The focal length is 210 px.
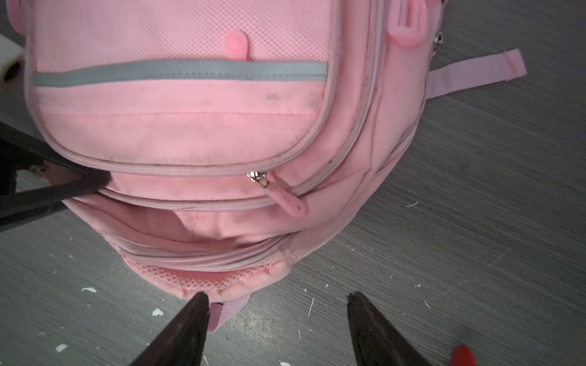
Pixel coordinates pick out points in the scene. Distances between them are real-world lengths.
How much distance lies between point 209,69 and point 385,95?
104 mm

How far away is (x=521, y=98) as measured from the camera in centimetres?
20.2

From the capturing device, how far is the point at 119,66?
0.113 m

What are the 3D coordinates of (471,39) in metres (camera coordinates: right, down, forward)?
(0.190, -0.138, 0.209)

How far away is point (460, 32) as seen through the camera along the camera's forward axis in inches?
8.27

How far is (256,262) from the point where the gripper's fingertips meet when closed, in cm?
5.1

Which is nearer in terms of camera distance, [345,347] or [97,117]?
[97,117]

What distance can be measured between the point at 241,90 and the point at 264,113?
0.016 metres

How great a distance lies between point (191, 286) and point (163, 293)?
0.292ft

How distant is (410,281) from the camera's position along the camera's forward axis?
0.195 m

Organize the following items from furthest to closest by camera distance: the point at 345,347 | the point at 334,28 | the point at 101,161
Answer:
the point at 345,347
the point at 101,161
the point at 334,28

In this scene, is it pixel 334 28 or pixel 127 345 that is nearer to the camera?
pixel 334 28

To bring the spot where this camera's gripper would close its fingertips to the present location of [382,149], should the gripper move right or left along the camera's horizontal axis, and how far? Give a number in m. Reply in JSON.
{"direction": "right", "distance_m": 0.058}

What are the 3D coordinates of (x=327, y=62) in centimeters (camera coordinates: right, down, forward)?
(2.2, -5.8, 10.5)

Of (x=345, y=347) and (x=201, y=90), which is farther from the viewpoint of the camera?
(x=345, y=347)

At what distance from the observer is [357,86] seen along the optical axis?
11.8cm

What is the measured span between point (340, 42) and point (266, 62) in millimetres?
42

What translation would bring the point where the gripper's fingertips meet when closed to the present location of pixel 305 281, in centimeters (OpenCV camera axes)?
(1.5, 3.8, 10.6)

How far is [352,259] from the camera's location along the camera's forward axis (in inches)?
7.84

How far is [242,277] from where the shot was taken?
5.79 inches

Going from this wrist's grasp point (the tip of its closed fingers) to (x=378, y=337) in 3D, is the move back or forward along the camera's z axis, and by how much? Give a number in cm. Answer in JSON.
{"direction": "back", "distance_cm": 2.6}

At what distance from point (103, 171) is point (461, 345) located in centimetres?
32.3

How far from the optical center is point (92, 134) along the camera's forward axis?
0.408 feet

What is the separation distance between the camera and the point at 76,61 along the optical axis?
11.8 centimetres

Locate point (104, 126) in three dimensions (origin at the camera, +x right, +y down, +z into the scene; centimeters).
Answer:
(-10.7, -3.2, 12.1)

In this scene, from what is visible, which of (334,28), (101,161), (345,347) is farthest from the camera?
(345,347)

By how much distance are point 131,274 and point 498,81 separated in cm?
41.1
